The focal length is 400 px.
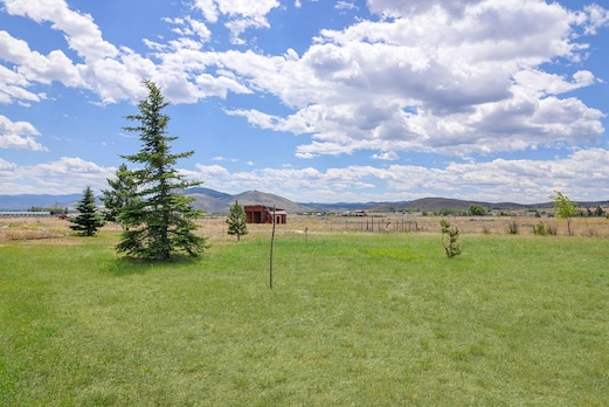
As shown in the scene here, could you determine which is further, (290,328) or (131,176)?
(131,176)

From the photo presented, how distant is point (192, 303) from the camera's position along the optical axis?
1180 centimetres

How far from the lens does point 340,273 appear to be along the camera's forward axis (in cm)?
1684

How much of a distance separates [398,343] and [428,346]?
64cm

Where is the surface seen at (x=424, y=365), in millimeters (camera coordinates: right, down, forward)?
(2279, 3071, 7603)

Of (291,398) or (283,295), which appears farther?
(283,295)

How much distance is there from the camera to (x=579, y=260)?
2063 cm

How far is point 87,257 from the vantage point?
1937cm

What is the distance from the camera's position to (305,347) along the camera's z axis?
844 cm

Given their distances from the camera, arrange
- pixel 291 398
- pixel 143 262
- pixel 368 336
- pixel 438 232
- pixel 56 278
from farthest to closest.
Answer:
pixel 438 232 > pixel 143 262 > pixel 56 278 > pixel 368 336 > pixel 291 398

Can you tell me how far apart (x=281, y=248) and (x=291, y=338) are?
52.2 feet

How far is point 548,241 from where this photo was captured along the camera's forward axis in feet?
98.0

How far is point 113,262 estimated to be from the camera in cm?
1844

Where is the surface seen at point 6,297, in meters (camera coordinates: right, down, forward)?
(-8.45, 2.67, 11.39)

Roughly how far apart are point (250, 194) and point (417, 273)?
8064 millimetres

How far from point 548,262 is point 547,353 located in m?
13.6

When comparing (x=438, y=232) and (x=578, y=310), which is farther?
(x=438, y=232)

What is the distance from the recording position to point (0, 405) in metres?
5.62

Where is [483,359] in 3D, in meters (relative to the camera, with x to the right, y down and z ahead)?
(3.55, 3.10, 7.97)

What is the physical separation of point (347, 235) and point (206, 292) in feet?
78.8

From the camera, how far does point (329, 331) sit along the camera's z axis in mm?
9563

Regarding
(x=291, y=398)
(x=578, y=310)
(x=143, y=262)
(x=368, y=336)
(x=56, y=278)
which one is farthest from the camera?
(x=143, y=262)

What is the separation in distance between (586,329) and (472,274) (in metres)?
6.80
